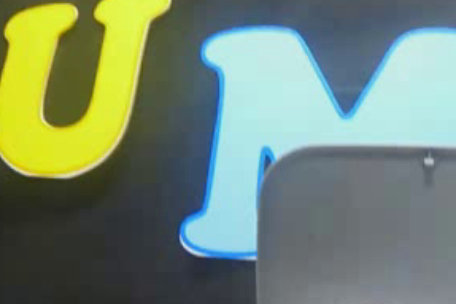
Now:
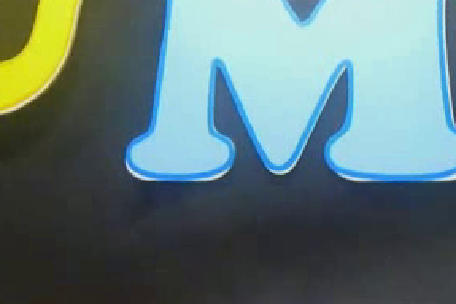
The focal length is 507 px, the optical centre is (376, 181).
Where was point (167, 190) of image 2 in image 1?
[219, 263]
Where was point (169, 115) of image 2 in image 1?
[221, 197]
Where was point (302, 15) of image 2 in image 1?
[345, 107]
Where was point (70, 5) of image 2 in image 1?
[127, 79]
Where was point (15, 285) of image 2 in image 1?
out of view
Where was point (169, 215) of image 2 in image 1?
[219, 282]
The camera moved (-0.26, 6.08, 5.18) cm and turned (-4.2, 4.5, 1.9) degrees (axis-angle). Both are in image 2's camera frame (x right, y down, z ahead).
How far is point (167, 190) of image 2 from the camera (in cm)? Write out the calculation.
Match in image 1: (219, 263)
Lens distortion: too large to triangulate
Estimated depth ≈ 50.9 cm
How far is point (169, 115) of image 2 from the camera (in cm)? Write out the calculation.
Match in image 1: (221, 197)
Lens distortion: too large to triangulate
Estimated depth ≈ 50.5 cm
